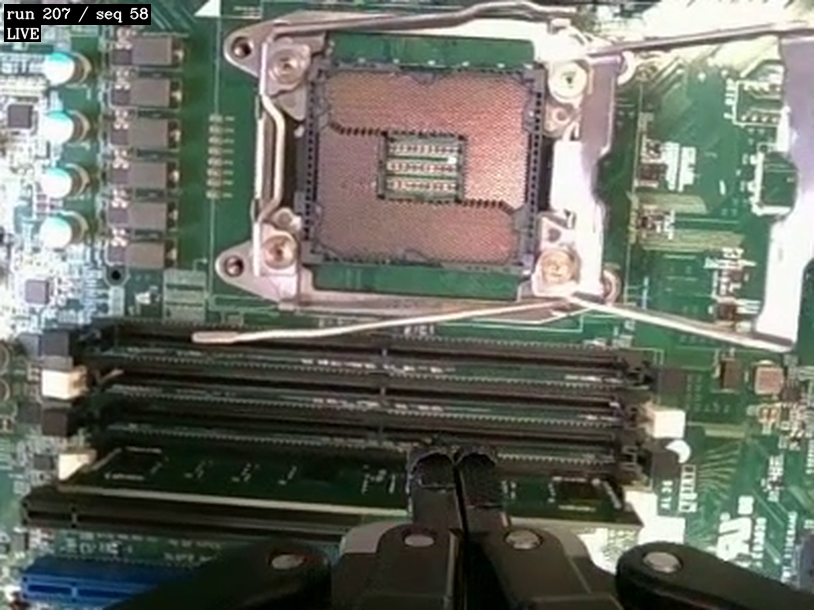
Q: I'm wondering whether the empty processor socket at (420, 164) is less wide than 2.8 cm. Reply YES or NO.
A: NO.
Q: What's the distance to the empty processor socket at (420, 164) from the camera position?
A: 20.3 cm.
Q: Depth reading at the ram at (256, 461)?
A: 20.3 cm.
